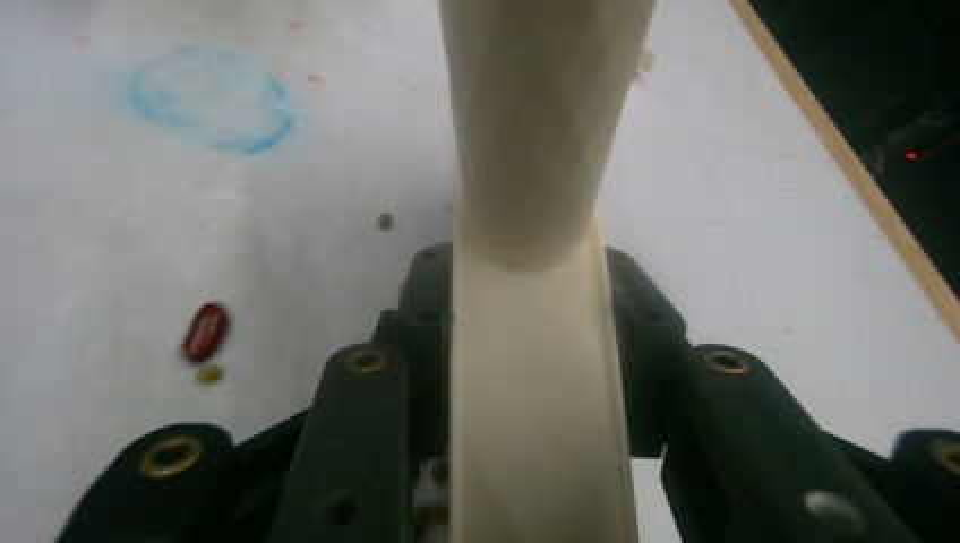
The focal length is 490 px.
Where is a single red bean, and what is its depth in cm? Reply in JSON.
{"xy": [207, 331], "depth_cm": 12.5}
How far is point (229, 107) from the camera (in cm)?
16.5
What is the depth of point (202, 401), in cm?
11.9
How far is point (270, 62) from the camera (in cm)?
18.2
